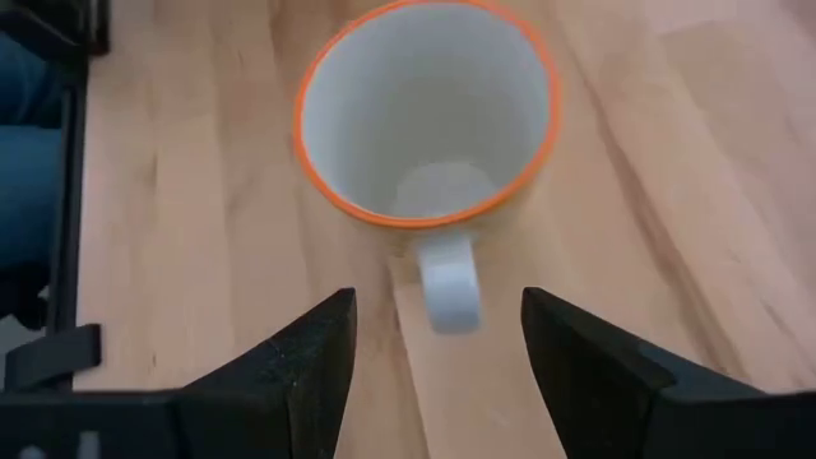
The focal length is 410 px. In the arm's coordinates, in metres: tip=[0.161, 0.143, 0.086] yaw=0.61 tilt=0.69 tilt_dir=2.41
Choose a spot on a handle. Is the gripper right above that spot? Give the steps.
Handle: pixel (443, 249)
Where the gripper would land: (451, 308)
Error right in the picture ~ -0.002 m
Error up in the picture ~ 0.018 m
Picture right, in the arm's axes = (cos(yaw), sin(yaw)) = (cos(0.61), sin(0.61)) = (0.820, 0.573)
Picture up, in the arm's axes = (-sin(yaw), cos(yaw)) = (-0.573, 0.820)
Move = error right * picture right + error up * picture up = -0.002 * (0.820, 0.573) + 0.018 * (-0.573, 0.820) = (-0.012, 0.014) m
Target = tip + move = (0.161, 0.143) + (-0.012, 0.014) = (0.149, 0.157) m
Distance to move = sqrt((-0.012)**2 + 0.014**2) = 0.018 m
Lined up (within 0.02 m)? 0.018 < 0.02, so yes
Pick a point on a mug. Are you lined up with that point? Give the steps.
Mug: pixel (426, 78)
Where the gripper would land: (451, 308)
Error right in the picture ~ -0.008 m
Error up in the picture ~ 0.091 m
Picture right, in the arm's axes = (cos(yaw), sin(yaw)) = (cos(0.61), sin(0.61)) = (0.820, 0.573)
Picture up, in the arm's axes = (-sin(yaw), cos(yaw)) = (-0.573, 0.820)
Move = error right * picture right + error up * picture up = -0.008 * (0.820, 0.573) + 0.091 * (-0.573, 0.820) = (-0.059, 0.070) m
Target = tip + move = (0.161, 0.143) + (-0.059, 0.070) = (0.102, 0.213) m
Distance to move = sqrt((-0.059)**2 + 0.070**2) = 0.092 m
Lined up (within 0.02 m)? 0.092 >= 0.02, so no
